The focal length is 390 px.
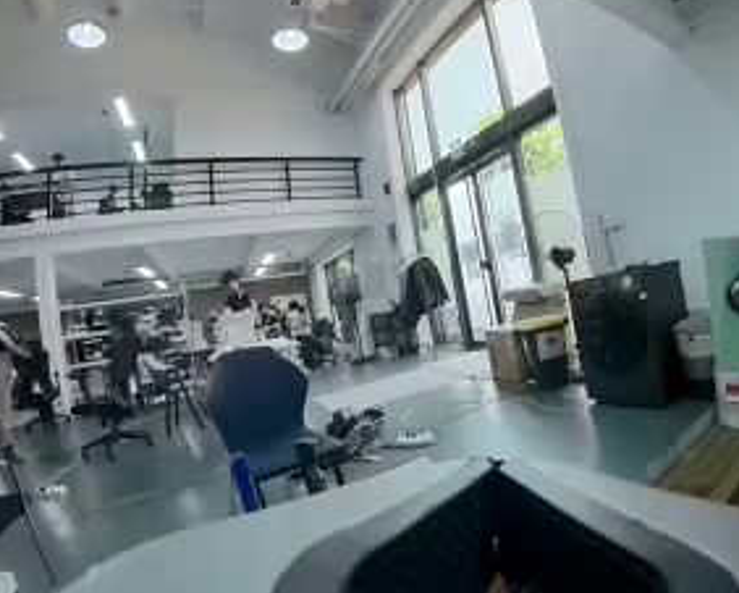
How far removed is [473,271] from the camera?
518.9 cm

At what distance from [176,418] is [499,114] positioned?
5.152 meters

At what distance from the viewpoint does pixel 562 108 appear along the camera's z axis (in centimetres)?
299.5

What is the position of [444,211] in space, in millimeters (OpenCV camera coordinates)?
(1031, -1217, 5470)

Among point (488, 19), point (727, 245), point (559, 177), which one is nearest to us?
point (727, 245)

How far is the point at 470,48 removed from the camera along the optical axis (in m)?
4.557

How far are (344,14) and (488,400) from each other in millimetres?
5945

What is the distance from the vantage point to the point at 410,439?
2.506 meters

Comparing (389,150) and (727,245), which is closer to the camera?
(727,245)

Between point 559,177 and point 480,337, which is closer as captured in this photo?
point 559,177

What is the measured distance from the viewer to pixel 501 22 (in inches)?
156.05

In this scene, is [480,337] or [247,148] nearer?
[480,337]

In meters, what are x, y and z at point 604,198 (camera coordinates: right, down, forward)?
(1.882, -0.810, 2.768)

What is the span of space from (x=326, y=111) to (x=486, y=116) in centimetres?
375.8

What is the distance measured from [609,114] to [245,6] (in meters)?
5.924

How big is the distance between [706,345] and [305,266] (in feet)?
26.621

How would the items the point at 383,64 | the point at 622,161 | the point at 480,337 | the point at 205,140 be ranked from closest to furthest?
the point at 622,161, the point at 480,337, the point at 383,64, the point at 205,140

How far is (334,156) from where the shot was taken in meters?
7.230

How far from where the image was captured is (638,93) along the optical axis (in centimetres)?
226.7

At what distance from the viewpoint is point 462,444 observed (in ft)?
7.622

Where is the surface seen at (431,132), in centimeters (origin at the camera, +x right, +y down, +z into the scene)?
(84.1, -245.2, 557.7)

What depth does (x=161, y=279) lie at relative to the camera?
27.125 ft

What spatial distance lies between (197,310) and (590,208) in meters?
7.631
